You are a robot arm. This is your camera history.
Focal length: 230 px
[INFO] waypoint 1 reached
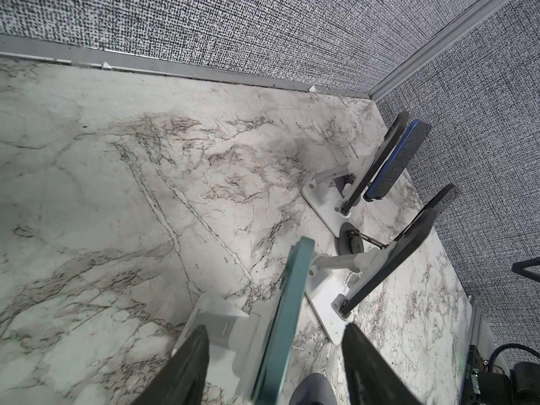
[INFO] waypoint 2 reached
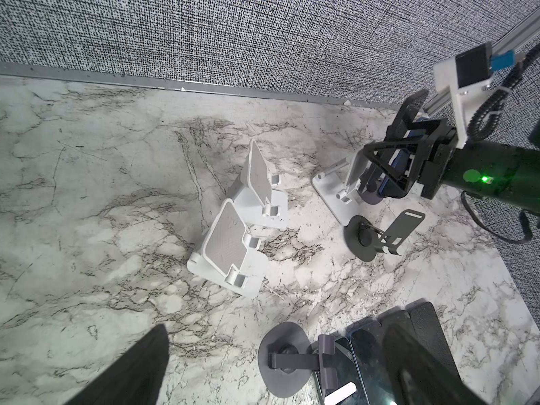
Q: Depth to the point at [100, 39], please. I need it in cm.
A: 36.9 centimetres
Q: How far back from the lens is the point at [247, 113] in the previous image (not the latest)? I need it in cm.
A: 37.1 centimetres
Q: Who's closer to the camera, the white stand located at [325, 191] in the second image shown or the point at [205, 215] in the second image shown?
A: The point at [205, 215] in the second image shown
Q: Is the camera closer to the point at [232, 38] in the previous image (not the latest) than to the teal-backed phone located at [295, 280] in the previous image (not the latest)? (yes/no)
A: No
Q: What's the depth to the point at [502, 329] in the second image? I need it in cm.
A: 49.6 centimetres
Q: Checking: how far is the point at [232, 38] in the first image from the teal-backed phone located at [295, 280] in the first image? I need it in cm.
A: 38.4 centimetres
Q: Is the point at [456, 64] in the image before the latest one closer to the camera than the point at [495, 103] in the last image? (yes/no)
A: No
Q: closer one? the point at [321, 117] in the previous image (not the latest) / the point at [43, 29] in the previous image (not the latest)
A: The point at [43, 29] in the previous image (not the latest)
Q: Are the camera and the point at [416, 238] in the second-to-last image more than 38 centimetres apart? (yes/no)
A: No
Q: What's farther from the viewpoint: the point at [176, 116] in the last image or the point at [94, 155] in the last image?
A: The point at [176, 116] in the last image
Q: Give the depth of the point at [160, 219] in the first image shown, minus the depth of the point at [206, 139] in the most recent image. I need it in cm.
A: -16.7 centimetres
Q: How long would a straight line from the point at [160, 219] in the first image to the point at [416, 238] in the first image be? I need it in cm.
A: 24.8 centimetres
